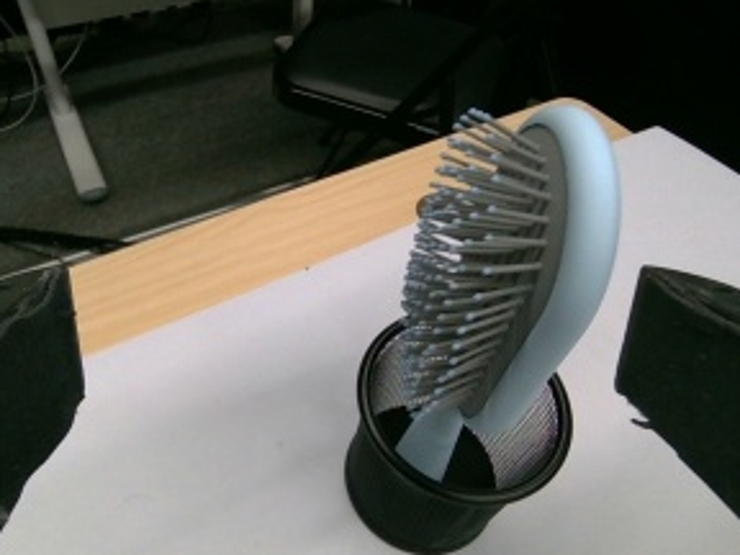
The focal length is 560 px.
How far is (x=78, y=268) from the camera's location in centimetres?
40.4

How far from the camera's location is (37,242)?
1.22m

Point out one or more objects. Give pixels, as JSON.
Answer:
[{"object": "cup", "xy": [450, 471]}]

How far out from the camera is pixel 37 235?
122.0 cm

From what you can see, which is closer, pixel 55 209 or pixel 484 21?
pixel 484 21

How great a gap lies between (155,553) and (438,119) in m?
0.82

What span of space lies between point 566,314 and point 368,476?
15.7 centimetres

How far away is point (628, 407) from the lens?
0.36 meters

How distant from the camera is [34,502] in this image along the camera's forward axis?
0.28 m

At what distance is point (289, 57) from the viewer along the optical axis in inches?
40.12

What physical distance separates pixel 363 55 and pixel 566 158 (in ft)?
3.23

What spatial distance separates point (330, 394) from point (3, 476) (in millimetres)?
277

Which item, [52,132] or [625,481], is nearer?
[625,481]

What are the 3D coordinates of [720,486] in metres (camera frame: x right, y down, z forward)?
(0.048, 0.029, 0.080)

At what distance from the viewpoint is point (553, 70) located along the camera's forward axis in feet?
4.45

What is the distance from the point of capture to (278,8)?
81.23 inches

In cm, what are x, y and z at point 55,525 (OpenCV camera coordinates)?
(-16.3, 12.9, 27.0)

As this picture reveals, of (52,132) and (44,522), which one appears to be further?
(52,132)
